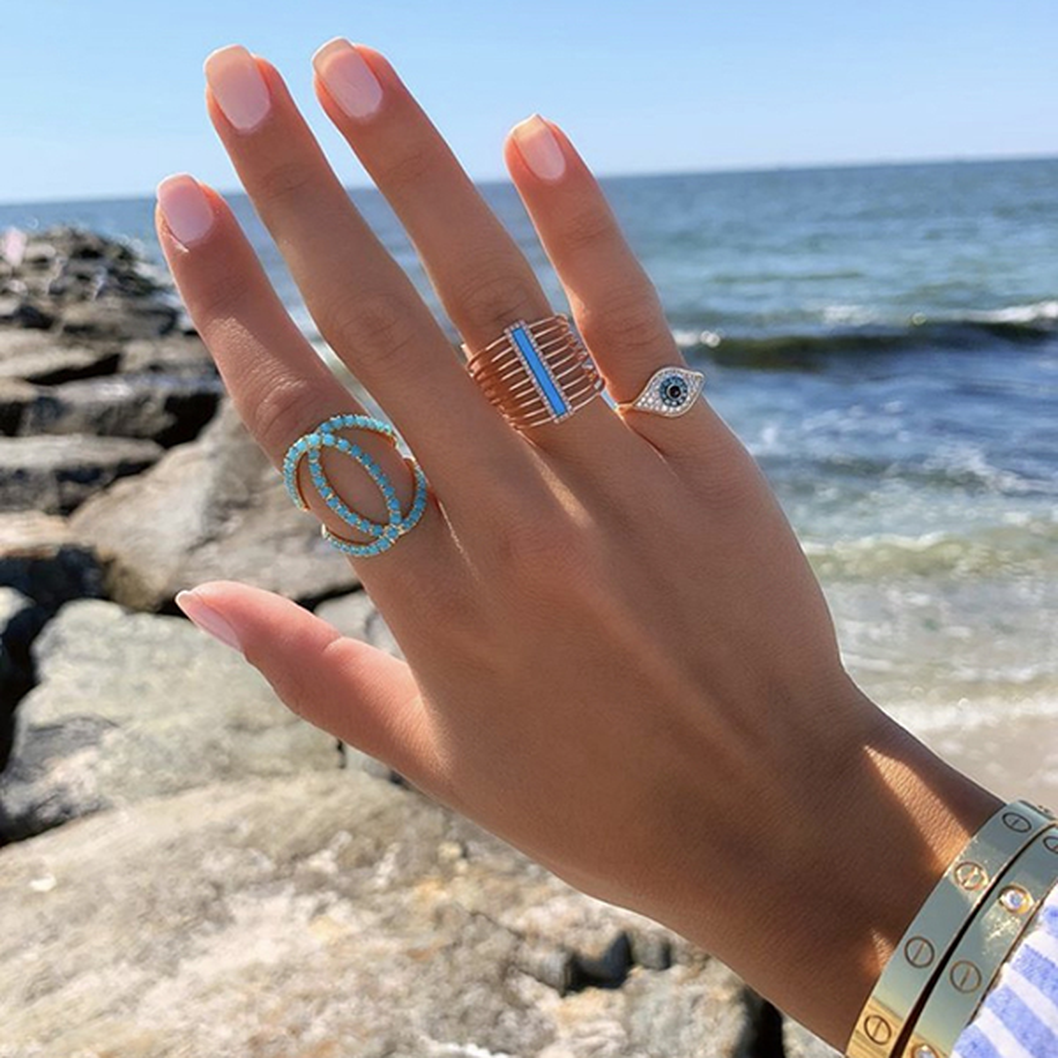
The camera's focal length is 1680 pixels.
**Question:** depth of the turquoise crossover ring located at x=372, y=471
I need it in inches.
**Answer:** 10.5

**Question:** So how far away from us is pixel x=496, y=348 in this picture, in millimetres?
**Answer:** 273

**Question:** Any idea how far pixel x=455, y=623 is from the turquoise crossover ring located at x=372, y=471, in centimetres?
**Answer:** 2.7

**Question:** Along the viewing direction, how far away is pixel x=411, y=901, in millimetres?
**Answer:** 363

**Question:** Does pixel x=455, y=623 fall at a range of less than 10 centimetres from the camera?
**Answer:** no

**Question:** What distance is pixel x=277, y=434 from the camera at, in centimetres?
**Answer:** 27.3

